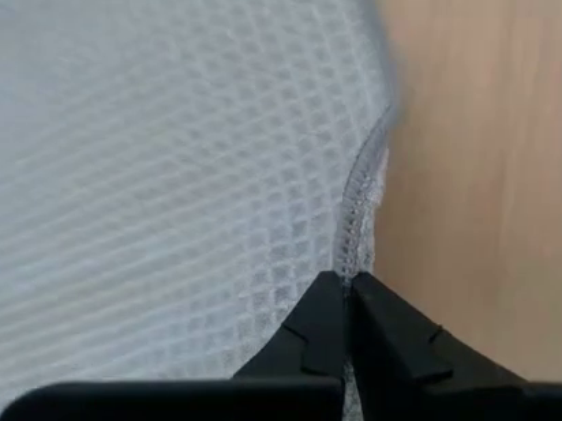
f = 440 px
The point at x=146, y=263 sits 160 mm from the camera.
Out of the point at x=411, y=26 and the point at x=64, y=235, closest to the camera is the point at x=411, y=26.
The range from the camera to the point at x=142, y=196 is 162 mm.
The depth of the point at x=434, y=258 is 142 mm.
In this image, the depth of the point at x=160, y=143 is roughly 160 mm.
The point at x=251, y=221 lies at roughly 149 mm from the camera.
